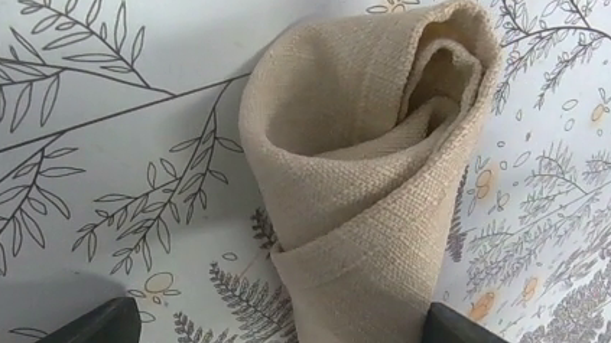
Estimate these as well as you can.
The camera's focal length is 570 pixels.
Prompt: The beige woven napkin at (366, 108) — left of the gripper or not?
Response: no

Prompt: Give the along-axis distance from the fingertip plane to the beige woven napkin. Measure in inches.
Response: 1.2 inches.

